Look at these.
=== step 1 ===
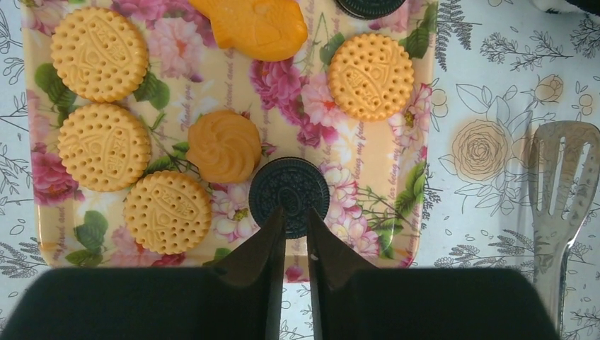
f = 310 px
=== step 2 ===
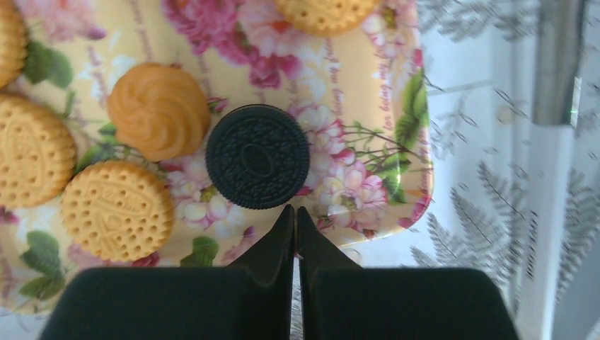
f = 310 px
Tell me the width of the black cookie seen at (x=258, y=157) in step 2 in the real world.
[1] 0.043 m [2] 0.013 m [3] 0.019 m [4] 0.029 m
[1]
